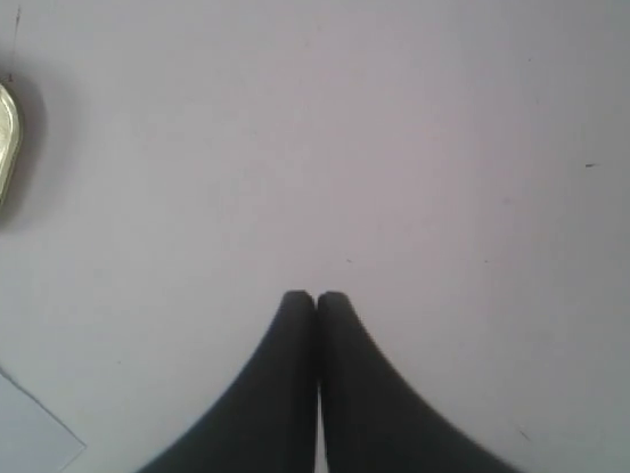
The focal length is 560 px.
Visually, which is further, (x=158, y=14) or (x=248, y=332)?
(x=248, y=332)

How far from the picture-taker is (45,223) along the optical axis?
278 millimetres

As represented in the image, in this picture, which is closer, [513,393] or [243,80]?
[243,80]

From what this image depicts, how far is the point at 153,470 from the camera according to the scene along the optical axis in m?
0.07

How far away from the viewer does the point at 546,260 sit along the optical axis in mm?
282

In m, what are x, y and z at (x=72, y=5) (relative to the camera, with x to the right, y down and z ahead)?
(-0.114, -0.109, 0.261)

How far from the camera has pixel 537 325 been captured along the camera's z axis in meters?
0.29

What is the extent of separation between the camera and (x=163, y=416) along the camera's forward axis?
0.962ft

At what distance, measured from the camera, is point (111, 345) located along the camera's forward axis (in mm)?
288

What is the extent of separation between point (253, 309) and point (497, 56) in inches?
6.74

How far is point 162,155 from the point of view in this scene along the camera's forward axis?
27.3 centimetres

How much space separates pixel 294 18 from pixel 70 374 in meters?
0.21

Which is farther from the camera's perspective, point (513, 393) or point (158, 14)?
point (513, 393)

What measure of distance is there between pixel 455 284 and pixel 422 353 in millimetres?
39

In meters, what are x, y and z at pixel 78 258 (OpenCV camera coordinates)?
(-0.118, 0.011, 0.281)

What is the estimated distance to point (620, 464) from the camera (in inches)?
11.70

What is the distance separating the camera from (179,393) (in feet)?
0.96

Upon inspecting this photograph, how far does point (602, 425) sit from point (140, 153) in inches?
10.59

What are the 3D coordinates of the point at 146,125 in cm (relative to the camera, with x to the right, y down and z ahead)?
(-8.2, -5.4, 27.1)

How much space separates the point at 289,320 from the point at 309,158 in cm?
17.5

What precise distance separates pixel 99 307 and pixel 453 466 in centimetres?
25.4
